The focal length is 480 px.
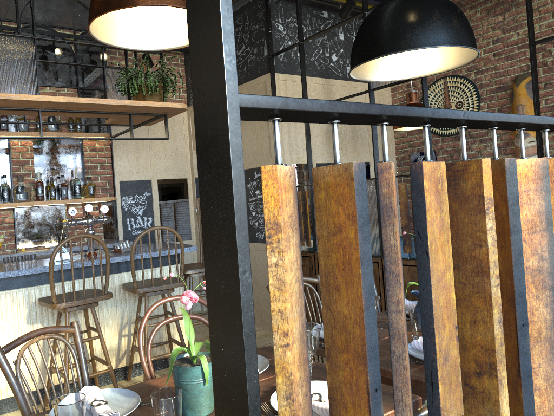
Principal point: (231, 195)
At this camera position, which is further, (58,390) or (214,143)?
(58,390)

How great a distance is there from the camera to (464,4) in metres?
4.75

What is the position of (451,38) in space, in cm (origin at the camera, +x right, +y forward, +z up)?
(83, 181, 60)

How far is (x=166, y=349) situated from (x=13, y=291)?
130cm

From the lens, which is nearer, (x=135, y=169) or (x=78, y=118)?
(x=78, y=118)

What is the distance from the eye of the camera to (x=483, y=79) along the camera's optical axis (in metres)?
4.64

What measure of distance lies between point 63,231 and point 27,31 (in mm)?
2048

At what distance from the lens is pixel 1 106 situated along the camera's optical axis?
343cm

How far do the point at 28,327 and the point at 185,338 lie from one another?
1292 millimetres

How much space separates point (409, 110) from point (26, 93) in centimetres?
361

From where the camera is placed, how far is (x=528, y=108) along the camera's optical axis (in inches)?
167

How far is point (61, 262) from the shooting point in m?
3.09

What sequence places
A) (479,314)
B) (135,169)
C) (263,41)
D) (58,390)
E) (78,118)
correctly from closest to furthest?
1. (479,314)
2. (58,390)
3. (263,41)
4. (78,118)
5. (135,169)

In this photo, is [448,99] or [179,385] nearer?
[179,385]

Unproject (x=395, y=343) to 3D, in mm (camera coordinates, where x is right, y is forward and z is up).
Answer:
(160, 464, -143)

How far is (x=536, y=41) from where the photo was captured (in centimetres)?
262

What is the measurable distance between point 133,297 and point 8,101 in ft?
5.63

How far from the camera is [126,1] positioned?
3.98 ft

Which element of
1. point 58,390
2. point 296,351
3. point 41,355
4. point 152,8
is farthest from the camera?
point 58,390

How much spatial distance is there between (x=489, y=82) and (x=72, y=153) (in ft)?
14.1

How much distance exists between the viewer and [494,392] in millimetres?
546

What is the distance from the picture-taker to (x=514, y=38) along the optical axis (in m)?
4.39

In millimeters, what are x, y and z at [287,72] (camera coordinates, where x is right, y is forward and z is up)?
(540, 4687, 1211)
